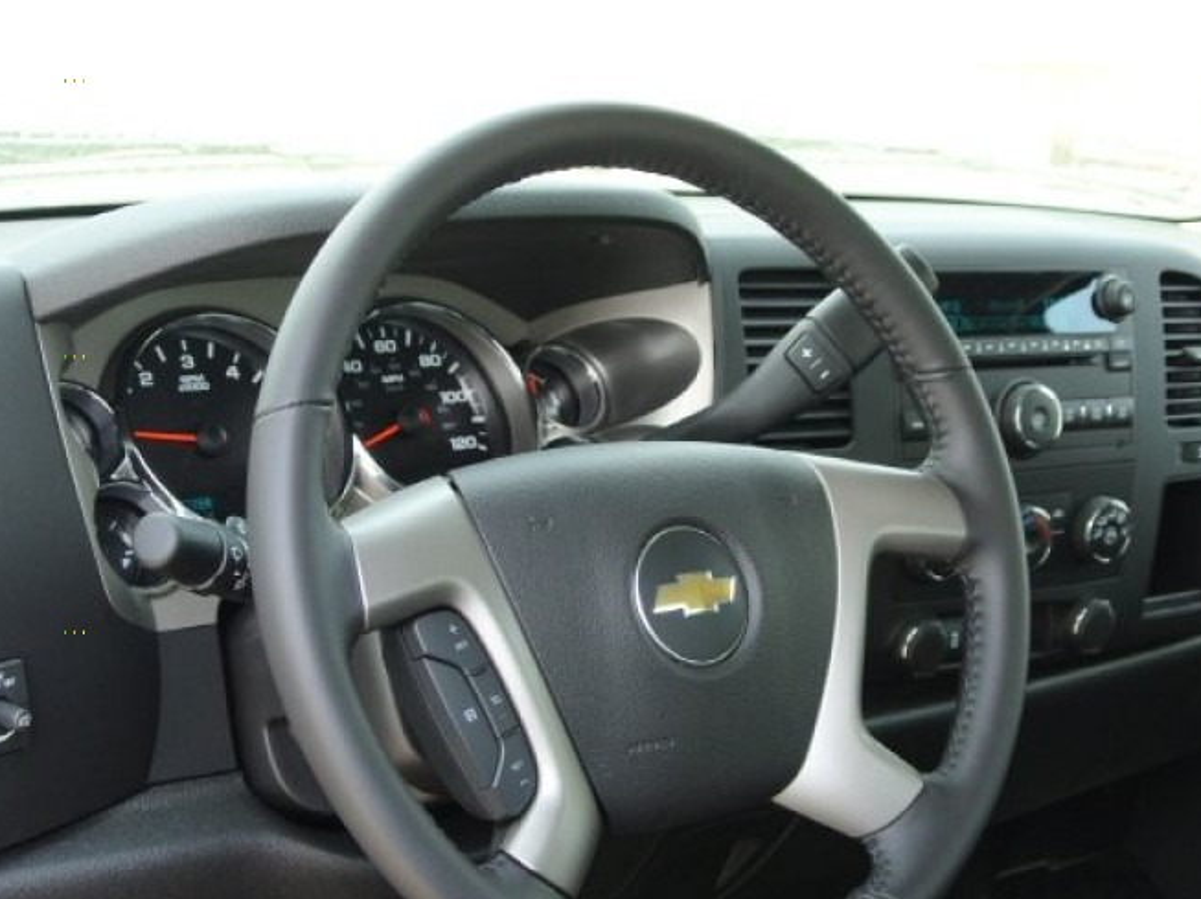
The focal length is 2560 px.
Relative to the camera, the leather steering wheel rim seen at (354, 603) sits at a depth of 112.6cm.
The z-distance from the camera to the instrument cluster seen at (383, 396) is 135.5cm.
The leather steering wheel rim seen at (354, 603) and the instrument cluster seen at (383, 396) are 25.8cm apart.
